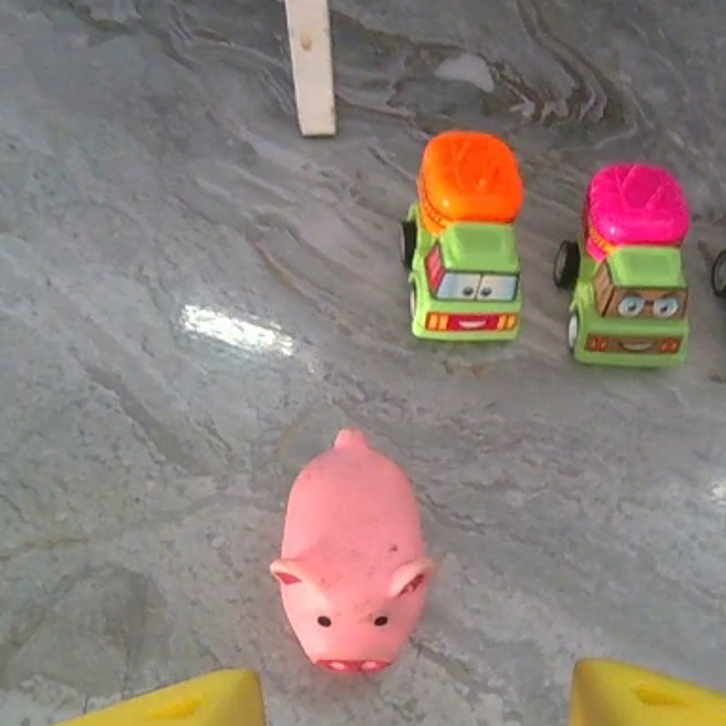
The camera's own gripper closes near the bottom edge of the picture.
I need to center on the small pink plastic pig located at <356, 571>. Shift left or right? left
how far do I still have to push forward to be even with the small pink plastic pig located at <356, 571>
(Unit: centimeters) 5.1 cm
